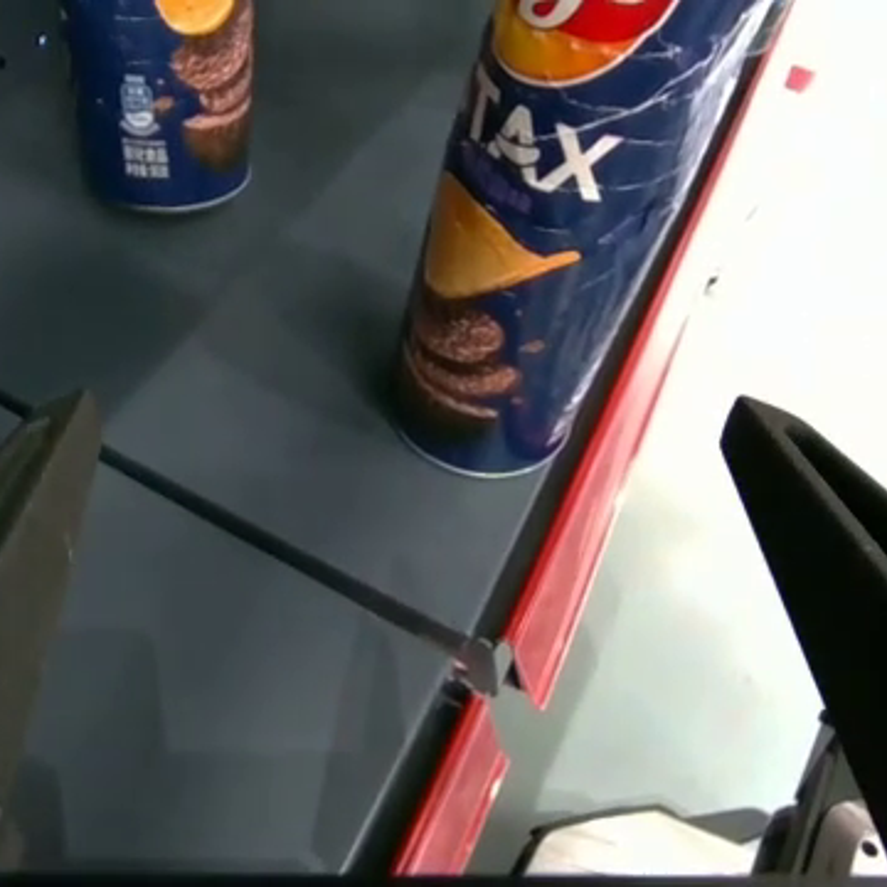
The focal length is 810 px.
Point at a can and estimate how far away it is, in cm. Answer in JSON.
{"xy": [607, 75], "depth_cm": 15.5}
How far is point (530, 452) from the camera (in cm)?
26.0
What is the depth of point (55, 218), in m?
0.318
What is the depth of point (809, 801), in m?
0.435
